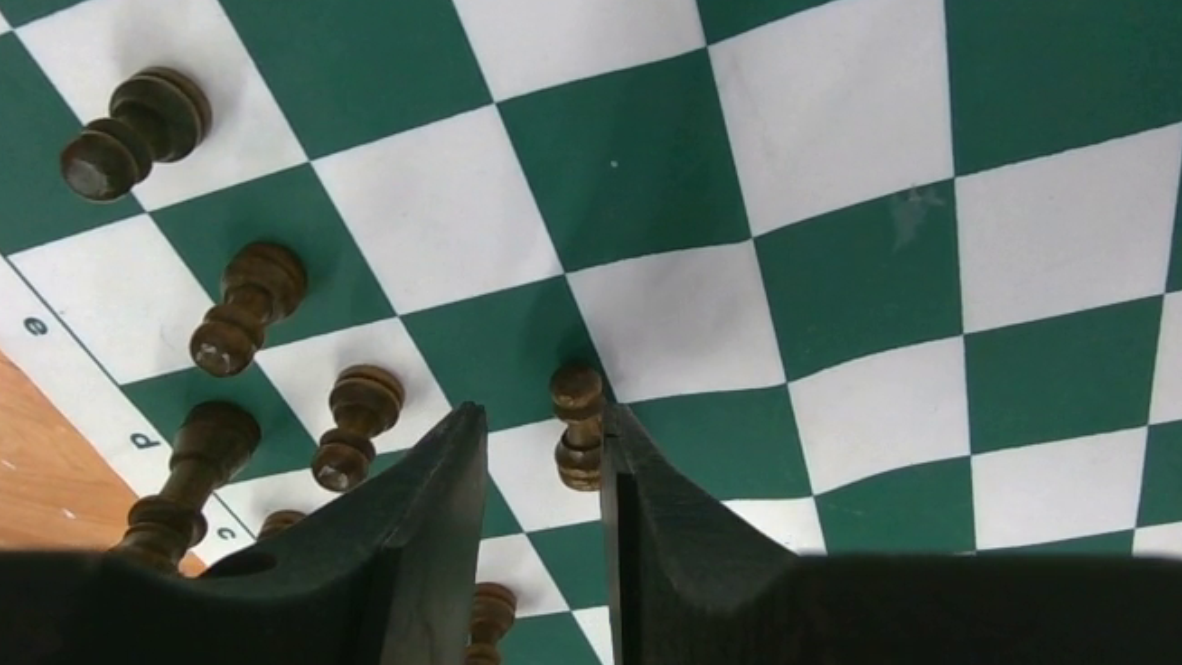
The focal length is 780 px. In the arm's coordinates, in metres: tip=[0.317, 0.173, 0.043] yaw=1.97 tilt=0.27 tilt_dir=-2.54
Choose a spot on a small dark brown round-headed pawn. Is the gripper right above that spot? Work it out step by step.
Small dark brown round-headed pawn: pixel (369, 391)
Spot straight below the gripper: (551, 348)
Error right in the picture ≈ -0.039 m
Error up in the picture ≈ -0.010 m
Picture right, in the arm's axes = (cos(yaw), sin(yaw)) = (cos(1.97), sin(1.97)) = (-0.389, 0.921)
Picture up, in the arm's axes = (-sin(yaw), cos(yaw)) = (-0.921, -0.389)
Move = error right × picture right + error up × picture up = -0.039 × (-0.389, 0.921) + (-0.010) × (-0.921, -0.389) = (0.024, -0.032) m
Goal = tip + move = (0.317, 0.173) + (0.024, -0.032) = (0.341, 0.141) m
Length of the move = √(0.024² + (-0.032)²) = 0.040 m
Lined up (within 0.02 m)? 0.040 ≥ 0.02, so no
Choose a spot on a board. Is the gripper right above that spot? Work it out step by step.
Board: pixel (801, 149)
Spot straight below the gripper: (551, 348)
Error right in the picture ≈ 0.045 m
Error up in the picture ≈ 0.047 m
Picture right, in the arm's axes = (cos(yaw), sin(yaw)) = (cos(1.97), sin(1.97)) = (-0.389, 0.921)
Picture up, in the arm's axes = (-sin(yaw), cos(yaw)) = (-0.921, -0.389)
Move = error right × picture right + error up × picture up = 0.045 × (-0.389, 0.921) + 0.047 × (-0.921, -0.389) = (-0.061, 0.023) m
Goal = tip + move = (0.317, 0.173) + (-0.061, 0.023) = (0.256, 0.196) m
Length of the move = √((-0.061)² + 0.023²) = 0.065 m
Lined up (within 0.02 m)? 0.065 ≥ 0.02, so no
